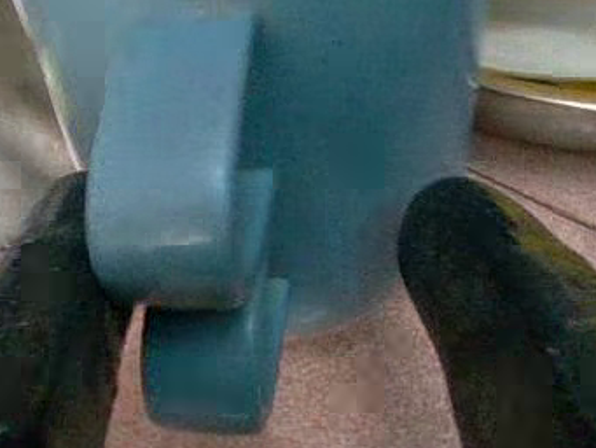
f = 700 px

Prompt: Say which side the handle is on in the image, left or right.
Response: Left

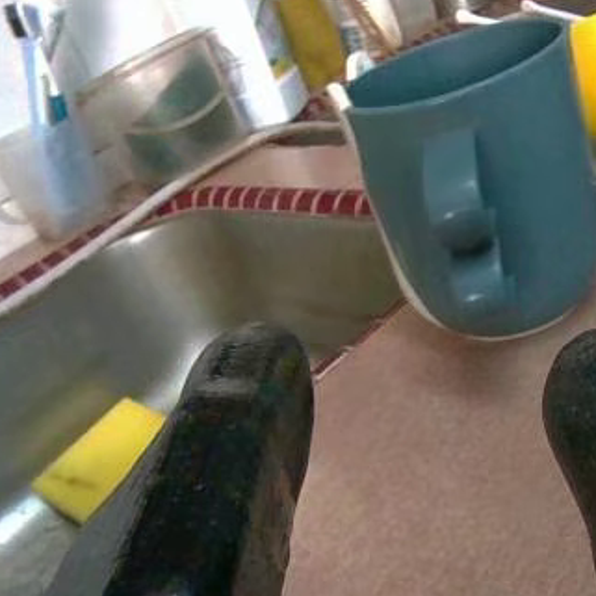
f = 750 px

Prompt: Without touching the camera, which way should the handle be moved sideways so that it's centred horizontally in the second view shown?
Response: Left

